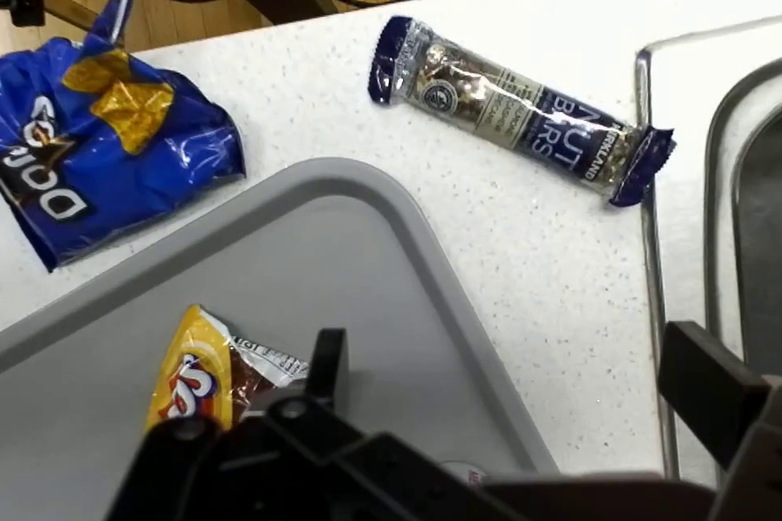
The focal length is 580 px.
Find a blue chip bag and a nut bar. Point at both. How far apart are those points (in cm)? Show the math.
Blue chip bag: at (100, 145), depth ≈ 29.1 cm
Nut bar: at (509, 108), depth ≈ 29.7 cm
Difference in the image plane ≈ 20.6 cm
Depth difference = 29.7 − 29.1 = 0.6 cm
Total distance = √(difference in the image plane² + depth difference²) = √(20.6² + 0.6²) = 20.6 cm
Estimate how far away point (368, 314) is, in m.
0.34
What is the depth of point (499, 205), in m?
0.33
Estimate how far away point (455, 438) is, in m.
0.35
